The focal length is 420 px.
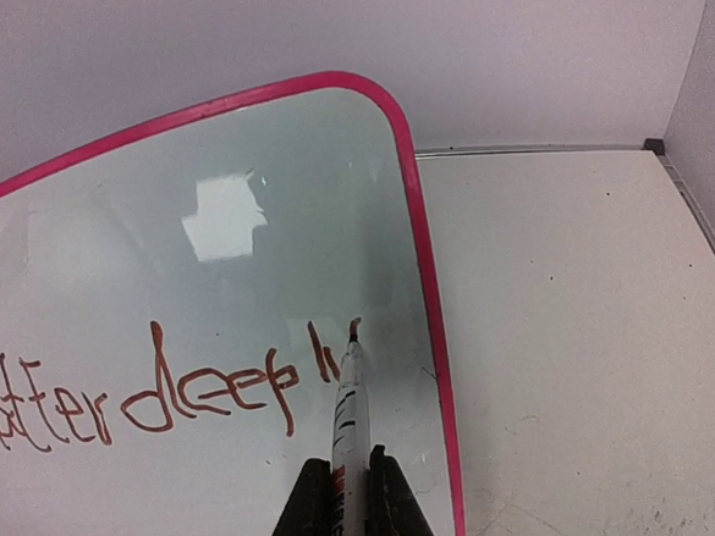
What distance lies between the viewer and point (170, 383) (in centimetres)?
15.9

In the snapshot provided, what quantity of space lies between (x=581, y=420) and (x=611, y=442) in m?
0.03

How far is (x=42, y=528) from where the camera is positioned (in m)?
0.18

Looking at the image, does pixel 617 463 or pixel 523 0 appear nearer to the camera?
pixel 617 463

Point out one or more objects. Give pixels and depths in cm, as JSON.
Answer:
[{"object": "whiteboard", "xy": [271, 214], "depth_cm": 14.3}, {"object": "white marker", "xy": [350, 416], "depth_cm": 11.2}]

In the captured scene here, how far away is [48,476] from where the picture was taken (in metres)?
0.17

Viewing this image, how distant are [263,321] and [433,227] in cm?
28.8

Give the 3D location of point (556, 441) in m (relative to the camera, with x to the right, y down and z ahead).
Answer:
(0.148, 0.128, 0.271)

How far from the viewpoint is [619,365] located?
0.968 ft

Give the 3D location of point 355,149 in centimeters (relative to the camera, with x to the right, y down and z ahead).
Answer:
(-0.1, -4.0, 13.8)

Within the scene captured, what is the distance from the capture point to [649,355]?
293mm

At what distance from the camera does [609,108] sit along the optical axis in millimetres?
446

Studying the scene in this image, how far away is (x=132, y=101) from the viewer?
0.46 meters

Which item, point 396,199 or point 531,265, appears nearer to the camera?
point 396,199

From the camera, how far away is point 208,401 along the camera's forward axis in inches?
6.37

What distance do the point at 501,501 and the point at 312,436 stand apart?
0.17 metres

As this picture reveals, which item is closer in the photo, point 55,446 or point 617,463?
point 55,446

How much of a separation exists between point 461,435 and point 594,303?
0.550 ft
